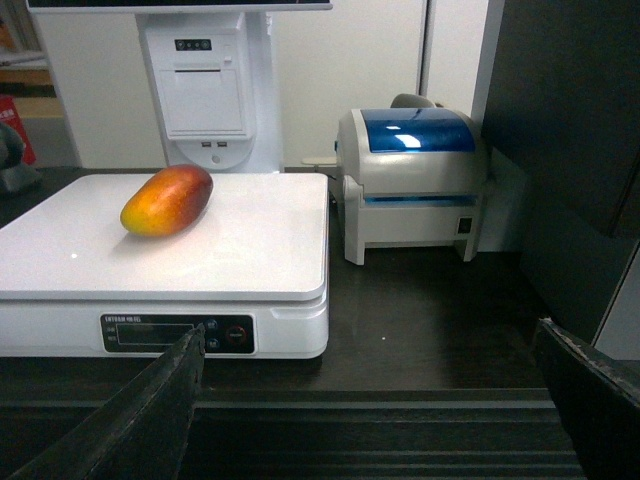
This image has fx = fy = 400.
Looking at the dark panel @ <570, 130> and the spot at <438, 443>, the camera sits closer to the dark panel @ <570, 130>.
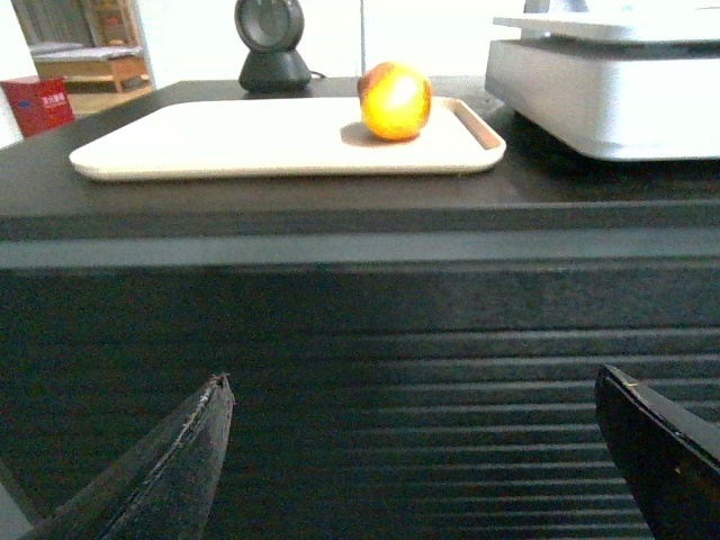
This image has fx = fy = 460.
Looking at the spot at <291, 392> and the stand @ <271, 45>, the camera sits closer to the spot at <291, 392>.
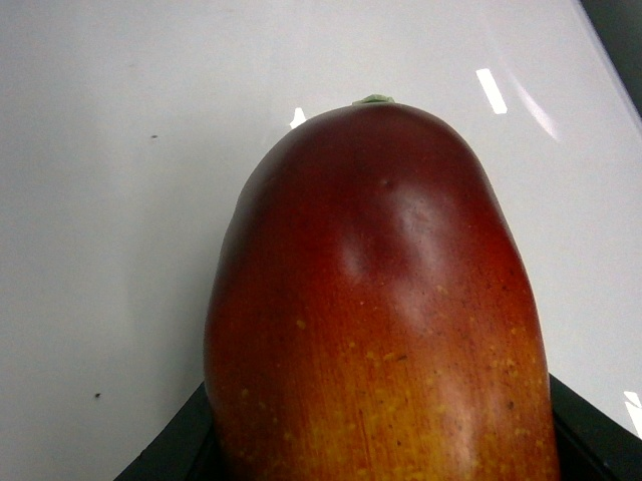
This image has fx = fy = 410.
Looking at the mango @ <381, 302> and the spot at <126, 229>, the camera sits closer to the mango @ <381, 302>.
